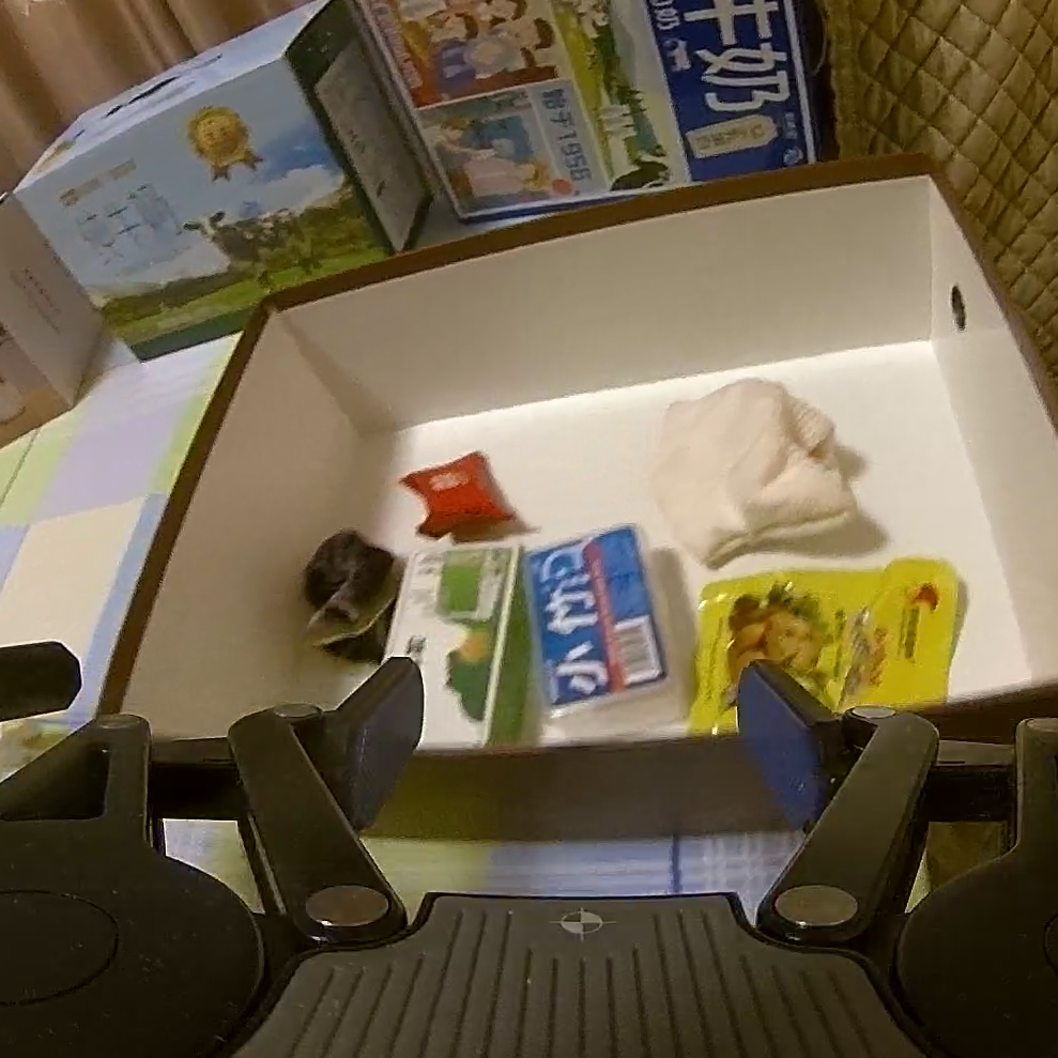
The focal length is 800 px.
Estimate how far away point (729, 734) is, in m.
0.186
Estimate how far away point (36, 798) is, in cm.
6.5
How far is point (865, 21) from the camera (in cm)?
44.8
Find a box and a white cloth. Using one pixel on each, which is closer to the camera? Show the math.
Box: at (584, 40), depth: about 45.2 cm
White cloth: at (745, 460), depth: about 32.5 cm
Compare the depths: 32.5 < 45.2
Answer: white cloth
